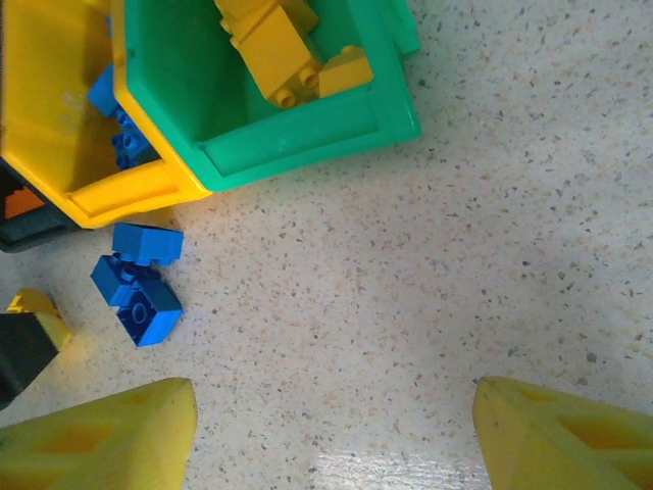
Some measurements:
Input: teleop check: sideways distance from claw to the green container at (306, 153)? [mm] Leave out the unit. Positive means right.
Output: -12
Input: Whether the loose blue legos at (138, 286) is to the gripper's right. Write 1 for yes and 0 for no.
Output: 0
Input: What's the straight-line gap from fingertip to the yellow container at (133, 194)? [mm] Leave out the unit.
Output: 203
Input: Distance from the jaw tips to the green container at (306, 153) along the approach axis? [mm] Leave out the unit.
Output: 121
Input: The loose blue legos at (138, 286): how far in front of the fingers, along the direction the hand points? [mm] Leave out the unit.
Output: 156
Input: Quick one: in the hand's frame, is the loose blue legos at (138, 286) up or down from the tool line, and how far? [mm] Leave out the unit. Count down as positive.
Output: 66
